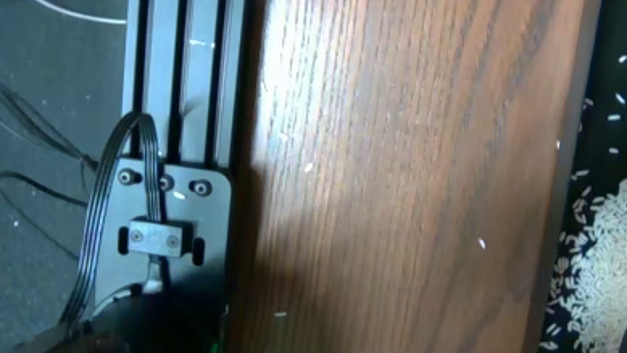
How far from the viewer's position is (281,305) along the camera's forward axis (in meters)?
0.312

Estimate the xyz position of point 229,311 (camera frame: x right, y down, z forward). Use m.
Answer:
(-0.048, 0.080, 0.317)

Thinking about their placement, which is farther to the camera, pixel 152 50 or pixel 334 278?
pixel 334 278

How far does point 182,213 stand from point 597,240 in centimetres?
22.5

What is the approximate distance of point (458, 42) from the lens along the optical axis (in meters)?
0.269

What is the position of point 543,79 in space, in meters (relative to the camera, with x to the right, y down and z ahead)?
(0.124, -0.052, 0.267)

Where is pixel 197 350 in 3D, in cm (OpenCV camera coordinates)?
(-5.9, 9.1, 28.3)

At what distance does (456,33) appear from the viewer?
0.881 ft

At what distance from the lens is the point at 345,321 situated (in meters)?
0.309

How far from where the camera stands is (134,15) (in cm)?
26.7

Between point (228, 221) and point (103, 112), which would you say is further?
point (103, 112)

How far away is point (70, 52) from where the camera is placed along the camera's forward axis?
29.9 centimetres

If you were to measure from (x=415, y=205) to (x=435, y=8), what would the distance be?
107mm

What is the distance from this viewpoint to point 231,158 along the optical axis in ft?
0.916

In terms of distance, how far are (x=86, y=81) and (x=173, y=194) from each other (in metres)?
0.085

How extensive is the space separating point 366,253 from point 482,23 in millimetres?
142

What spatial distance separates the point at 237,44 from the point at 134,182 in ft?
0.286

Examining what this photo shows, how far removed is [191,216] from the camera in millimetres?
276

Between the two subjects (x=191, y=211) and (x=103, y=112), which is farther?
(x=103, y=112)

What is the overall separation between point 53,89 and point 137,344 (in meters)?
0.148

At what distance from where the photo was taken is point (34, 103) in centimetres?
30.7
